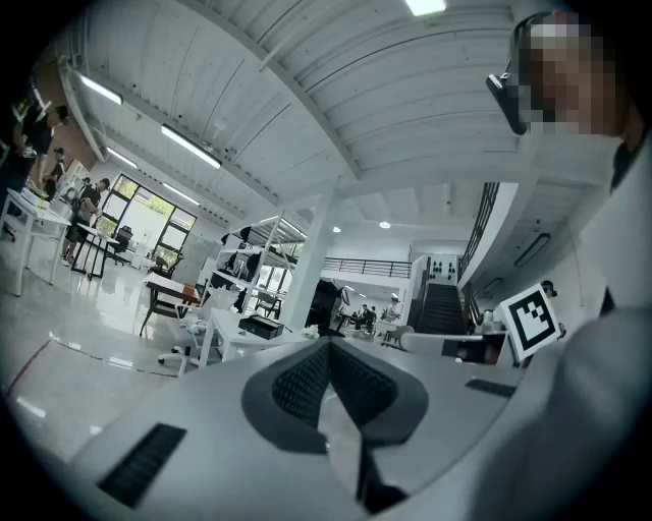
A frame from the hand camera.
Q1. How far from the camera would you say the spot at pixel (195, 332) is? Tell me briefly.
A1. In this image, the depth of the spot at pixel (195, 332) is roughly 1.029 metres.

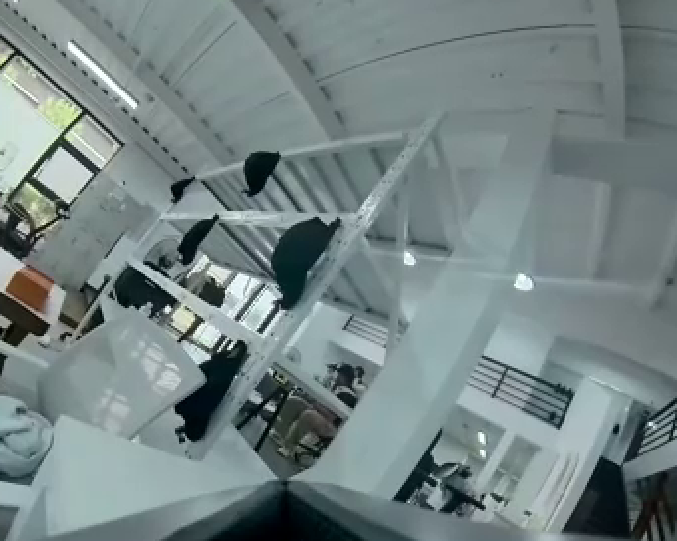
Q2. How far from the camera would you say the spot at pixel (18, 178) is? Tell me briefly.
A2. In this image, the depth of the spot at pixel (18, 178) is roughly 2.809 metres.

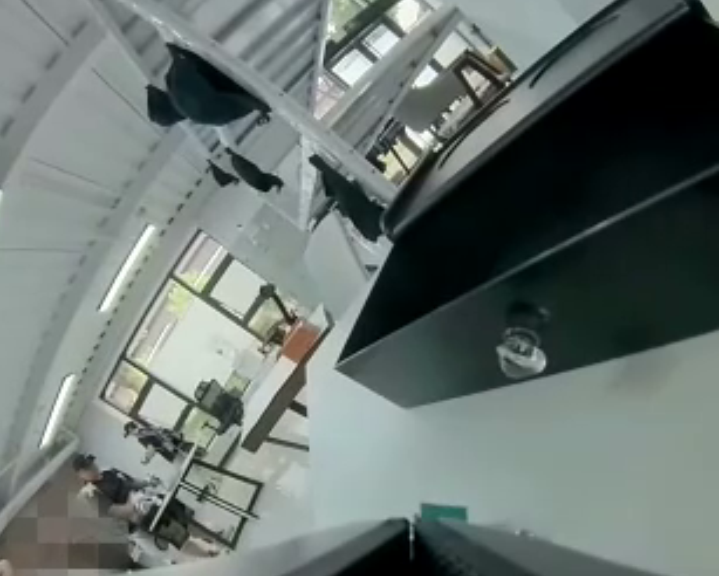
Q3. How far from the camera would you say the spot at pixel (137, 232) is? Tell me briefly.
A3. In this image, the depth of the spot at pixel (137, 232) is roughly 4.100 metres.

